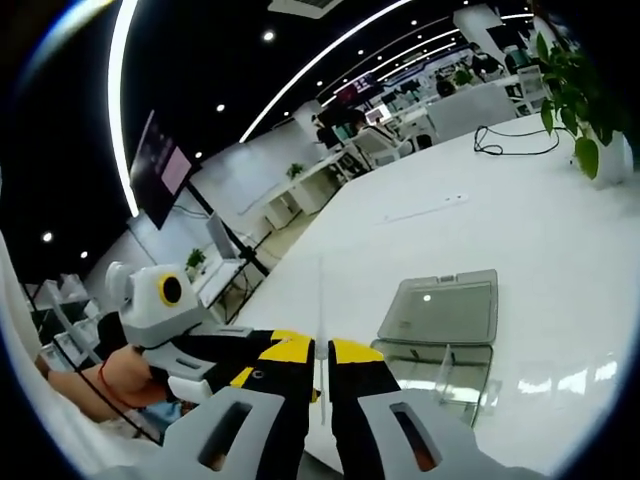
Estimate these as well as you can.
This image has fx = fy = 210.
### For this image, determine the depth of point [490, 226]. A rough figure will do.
That's 31 cm.

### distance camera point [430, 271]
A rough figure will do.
Somewhere near 35 cm.

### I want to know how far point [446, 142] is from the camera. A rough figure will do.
Point [446, 142] sits about 80 cm away.

